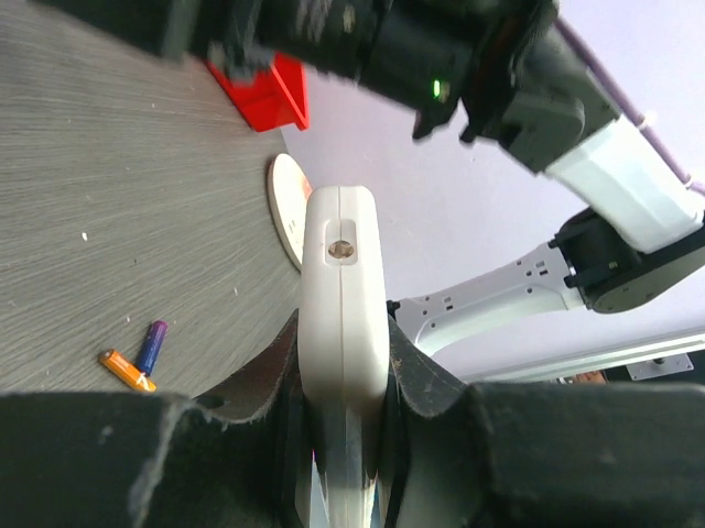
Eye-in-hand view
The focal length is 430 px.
(1) Work out how far point (669, 173) is from the camera's viewpoint. Report lengths in centimetres.
Solution: approx. 31.0 centimetres
(2) Which is at a greater distance from the camera, the remote control at (343, 275) or point (641, 486)?
Solution: the remote control at (343, 275)
(3) which one is more distant point (263, 306) or point (310, 63)
Solution: point (263, 306)
(4) Checking: how far is point (277, 46) from my camera right now in centimetres?
Solution: approx. 22.1 centimetres
(5) Could you estimate how far point (235, 47) is from the camera in centimetres?
Solution: approx. 20.4 centimetres
(6) Measure point (128, 360) to the remote control at (343, 275), straight line. Report lengths in centimetres.
Solution: approx. 25.0 centimetres
